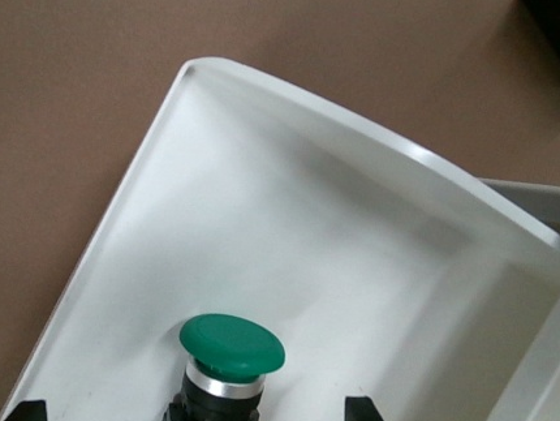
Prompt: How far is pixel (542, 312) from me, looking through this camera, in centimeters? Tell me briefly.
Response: From the lens, pixel (542, 312) is about 17.8cm away.

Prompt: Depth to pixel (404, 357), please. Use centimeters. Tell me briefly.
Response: In camera coordinates, pixel (404, 357) has a depth of 22.2cm.

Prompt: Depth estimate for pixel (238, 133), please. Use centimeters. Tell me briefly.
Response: Pixel (238, 133) has a depth from the camera of 18.2cm.

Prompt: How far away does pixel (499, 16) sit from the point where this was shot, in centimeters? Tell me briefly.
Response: Pixel (499, 16) appears at a camera distance of 30.7cm.

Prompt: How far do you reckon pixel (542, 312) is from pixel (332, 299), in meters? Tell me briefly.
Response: The real-world distance between pixel (542, 312) and pixel (332, 299) is approximately 0.074m.

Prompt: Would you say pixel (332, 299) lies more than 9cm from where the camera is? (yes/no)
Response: yes

